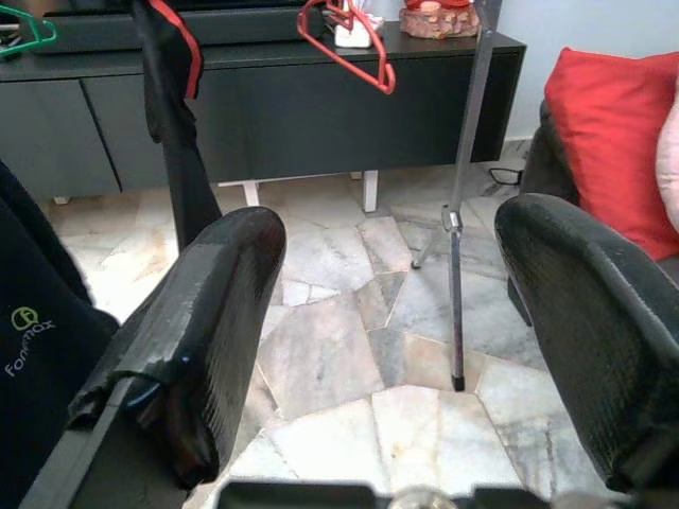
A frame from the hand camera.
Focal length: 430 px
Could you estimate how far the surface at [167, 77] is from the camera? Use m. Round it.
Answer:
0.56 meters
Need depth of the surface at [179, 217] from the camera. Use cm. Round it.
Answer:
61 centimeters
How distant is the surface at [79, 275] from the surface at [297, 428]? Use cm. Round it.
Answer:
60 centimeters
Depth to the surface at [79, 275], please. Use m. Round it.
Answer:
0.41 meters
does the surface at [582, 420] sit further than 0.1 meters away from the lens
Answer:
Nope
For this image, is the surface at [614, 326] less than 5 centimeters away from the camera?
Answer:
Nope
